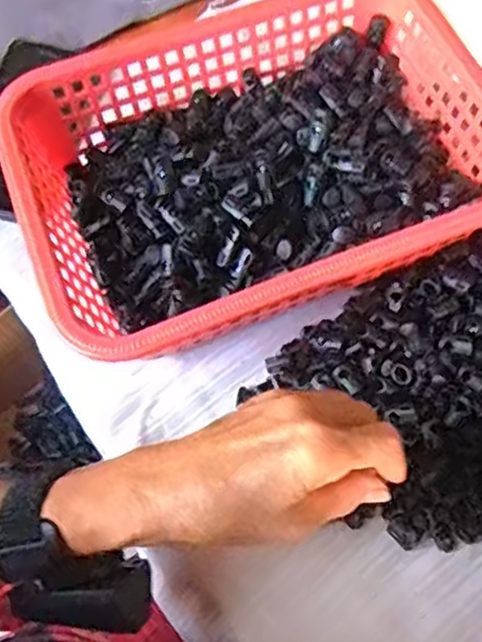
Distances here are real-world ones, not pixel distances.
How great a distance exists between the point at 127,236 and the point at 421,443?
8.90 inches

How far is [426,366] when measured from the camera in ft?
1.351

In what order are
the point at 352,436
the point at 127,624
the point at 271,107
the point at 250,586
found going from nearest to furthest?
the point at 352,436 → the point at 127,624 → the point at 250,586 → the point at 271,107

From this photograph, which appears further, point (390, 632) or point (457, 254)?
point (457, 254)

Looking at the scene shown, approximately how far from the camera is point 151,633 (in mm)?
475

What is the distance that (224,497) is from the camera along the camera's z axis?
28.7 centimetres

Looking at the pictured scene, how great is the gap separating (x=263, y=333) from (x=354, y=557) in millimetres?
155

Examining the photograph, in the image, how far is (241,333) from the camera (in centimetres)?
45.2

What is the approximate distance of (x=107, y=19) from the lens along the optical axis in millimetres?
571

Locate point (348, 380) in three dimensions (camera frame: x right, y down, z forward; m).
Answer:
(0.067, 0.037, 0.417)

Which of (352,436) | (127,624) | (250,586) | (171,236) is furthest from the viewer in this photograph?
(171,236)

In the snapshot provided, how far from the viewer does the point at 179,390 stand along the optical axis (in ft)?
1.436

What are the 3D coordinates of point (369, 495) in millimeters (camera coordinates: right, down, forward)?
(63, 85, 322)

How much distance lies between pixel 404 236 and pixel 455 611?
21.4cm

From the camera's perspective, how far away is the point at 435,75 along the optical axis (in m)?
0.465

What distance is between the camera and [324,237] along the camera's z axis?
427 millimetres

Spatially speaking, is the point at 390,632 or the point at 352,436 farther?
the point at 390,632

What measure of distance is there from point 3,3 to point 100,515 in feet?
1.523

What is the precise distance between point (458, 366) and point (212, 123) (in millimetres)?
233

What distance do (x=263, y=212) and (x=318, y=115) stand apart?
0.082 m

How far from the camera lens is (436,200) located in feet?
1.419

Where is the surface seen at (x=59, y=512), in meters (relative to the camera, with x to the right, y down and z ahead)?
(-0.081, 0.085, 0.299)
